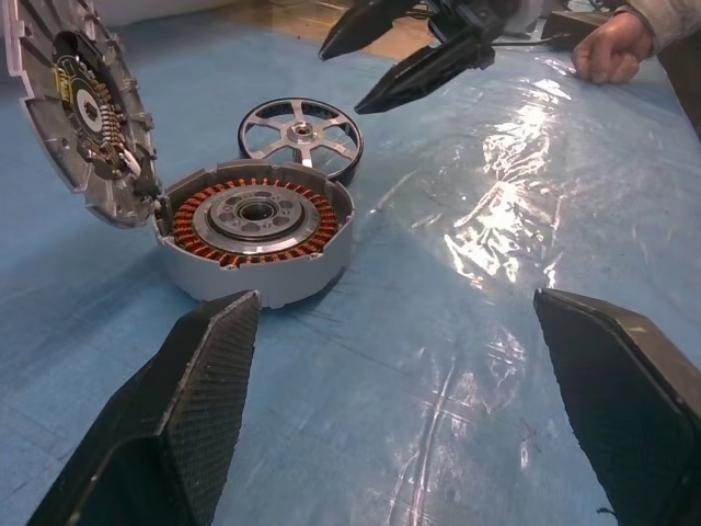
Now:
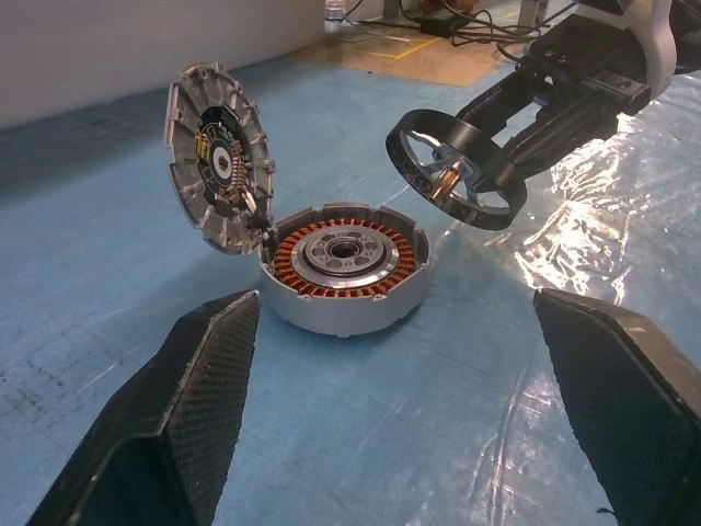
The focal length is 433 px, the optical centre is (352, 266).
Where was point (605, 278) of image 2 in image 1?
[537, 265]
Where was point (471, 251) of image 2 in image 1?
[398, 233]
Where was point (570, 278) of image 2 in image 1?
[501, 265]
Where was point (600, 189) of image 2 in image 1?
[532, 170]
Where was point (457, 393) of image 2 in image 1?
[374, 401]
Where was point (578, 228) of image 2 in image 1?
[510, 211]
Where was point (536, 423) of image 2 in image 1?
[463, 434]
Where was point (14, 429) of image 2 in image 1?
out of view
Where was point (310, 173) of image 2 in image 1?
[221, 140]
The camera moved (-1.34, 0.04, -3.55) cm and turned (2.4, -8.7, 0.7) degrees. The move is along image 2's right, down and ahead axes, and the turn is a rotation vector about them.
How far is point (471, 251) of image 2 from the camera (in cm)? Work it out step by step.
In image 1: (398, 233)
Lens distortion: small
Corrected for the turn = (398, 233) rotated by (-2.4, 8.7, -0.7) degrees = (466, 250)
Disparity in x = 466 − 471 = -5 px, too small to triangulate
Estimated depth ≈ 27.7 cm
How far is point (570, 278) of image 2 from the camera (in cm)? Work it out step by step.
In image 1: (501, 265)
Lens distortion: small
Corrected for the turn = (501, 265) rotated by (-2.4, 8.7, -0.7) degrees = (579, 281)
Disparity in x = 579 − 570 = 9 px, too small to triangulate
Estimated depth ≈ 25.9 cm
